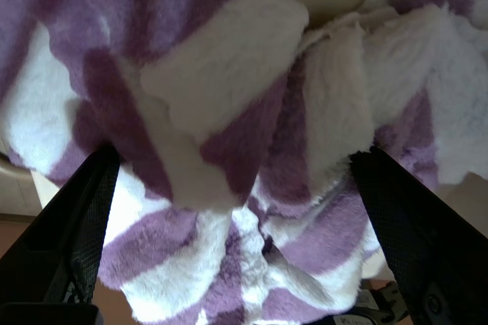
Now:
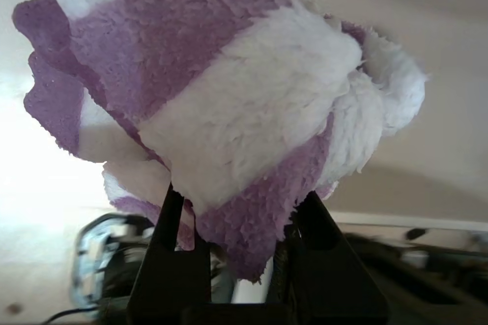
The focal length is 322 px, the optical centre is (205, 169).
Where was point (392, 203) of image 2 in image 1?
out of view
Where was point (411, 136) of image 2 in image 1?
out of view
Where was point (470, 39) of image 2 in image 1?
out of view
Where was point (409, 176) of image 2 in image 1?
out of view
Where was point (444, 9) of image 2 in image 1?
out of view
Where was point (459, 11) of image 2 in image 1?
out of view
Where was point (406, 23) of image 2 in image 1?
out of view
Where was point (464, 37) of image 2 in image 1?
out of view
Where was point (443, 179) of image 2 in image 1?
out of view
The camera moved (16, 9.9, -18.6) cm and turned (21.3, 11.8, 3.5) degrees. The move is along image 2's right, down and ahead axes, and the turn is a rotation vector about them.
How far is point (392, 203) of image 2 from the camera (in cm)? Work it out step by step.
Same point in image 1: out of view, so can't triangulate
Estimated depth ≈ 53.0 cm
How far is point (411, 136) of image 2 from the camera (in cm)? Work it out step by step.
Same point in image 1: out of view, so can't triangulate
Estimated depth ≈ 51.4 cm
